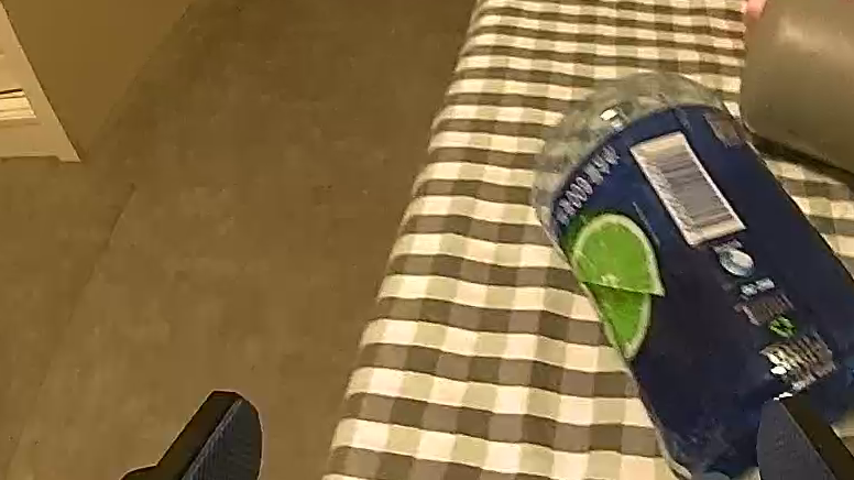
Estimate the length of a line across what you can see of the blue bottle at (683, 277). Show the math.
True size ≈ 6.0 cm
Opposite edges: (603, 328), (798, 207)
Apparent size = √((798 − 603)² + (328 − 207)²) = 229 px
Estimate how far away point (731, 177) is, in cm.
17.1
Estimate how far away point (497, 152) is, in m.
0.276
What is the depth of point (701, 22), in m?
0.341
